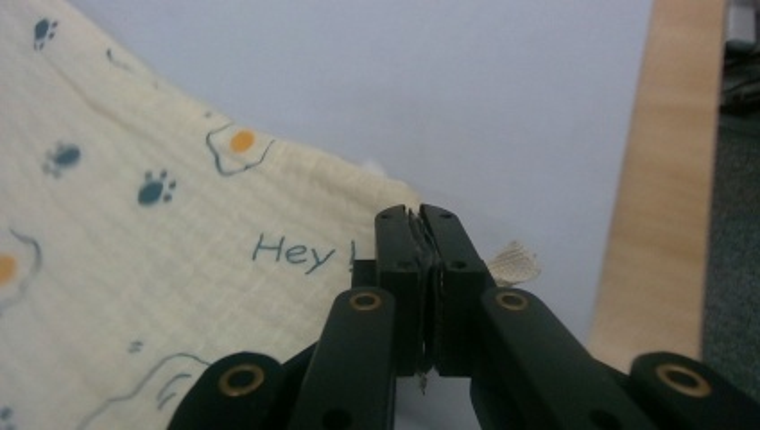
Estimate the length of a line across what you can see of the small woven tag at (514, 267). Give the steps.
Actual size ≈ 1.1 cm
Endpoints: (501, 251), (524, 281)
Apparent size = sqrt((524 - 501)^2 + (281 - 251)^2) = 38 px
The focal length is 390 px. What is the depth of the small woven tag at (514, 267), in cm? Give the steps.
Distance from the camera = focal length * actual size / apparent size = 390 * 1.1 / 38 = 11.3 cm
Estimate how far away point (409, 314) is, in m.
0.08
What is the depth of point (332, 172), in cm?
14.4
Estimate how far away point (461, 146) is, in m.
0.16
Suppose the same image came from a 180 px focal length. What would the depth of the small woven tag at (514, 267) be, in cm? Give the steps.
Distance from the camera = focal length * actual size / apparent size = 180 * 1.1 / 38 = 5.2 cm
